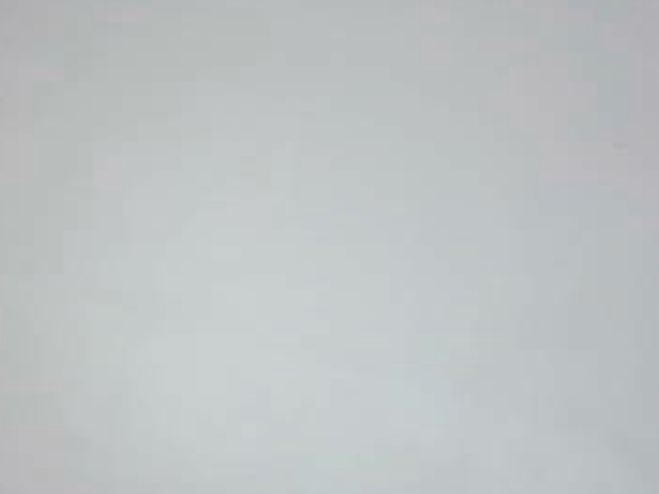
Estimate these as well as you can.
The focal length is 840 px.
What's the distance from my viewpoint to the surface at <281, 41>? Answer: 18.5 in.
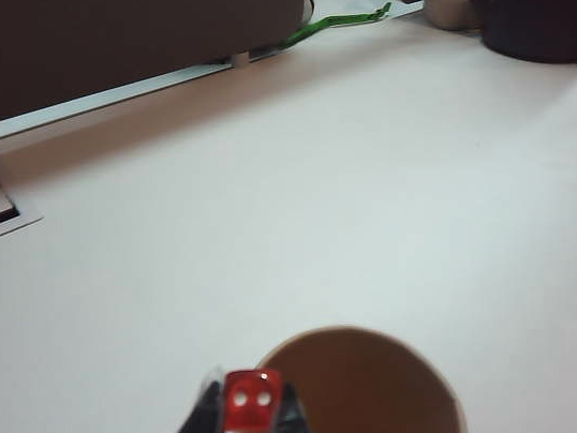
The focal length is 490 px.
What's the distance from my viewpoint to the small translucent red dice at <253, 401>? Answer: 3.9 in.
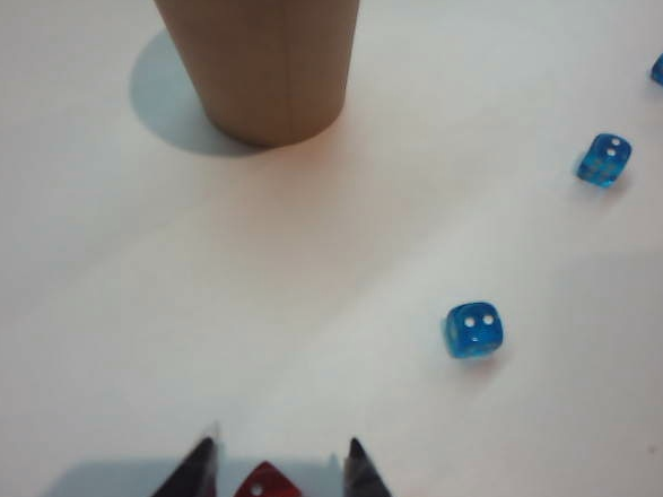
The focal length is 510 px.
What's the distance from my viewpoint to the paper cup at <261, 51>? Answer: 5.3 in.
